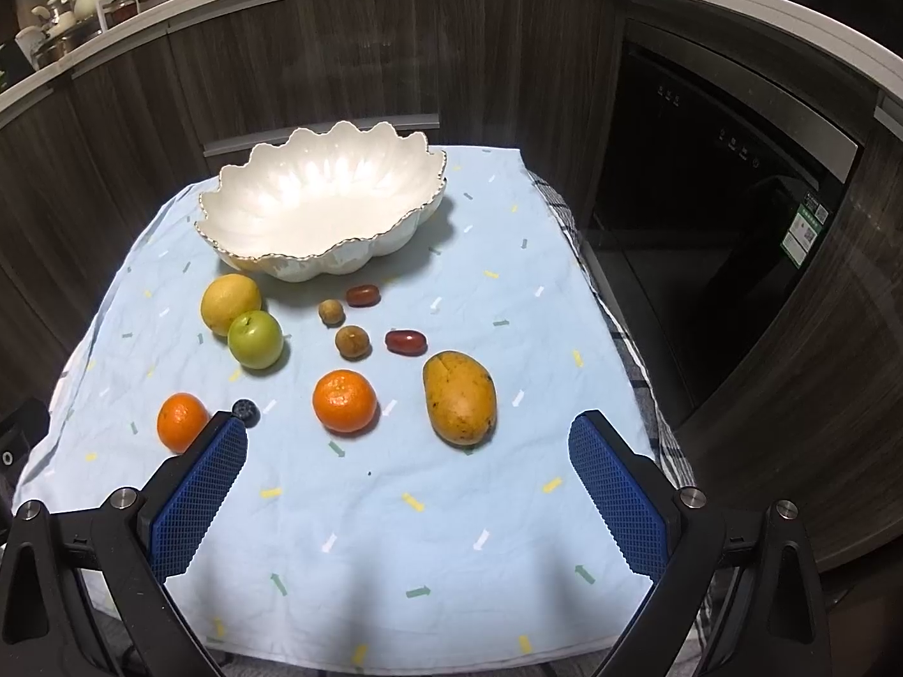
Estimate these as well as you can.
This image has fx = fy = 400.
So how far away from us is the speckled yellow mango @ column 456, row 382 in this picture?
It's 26.1cm away.
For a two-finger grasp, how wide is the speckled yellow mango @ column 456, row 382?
Somewhere near 4.7cm.
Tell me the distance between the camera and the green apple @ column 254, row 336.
29.5cm, roughly.
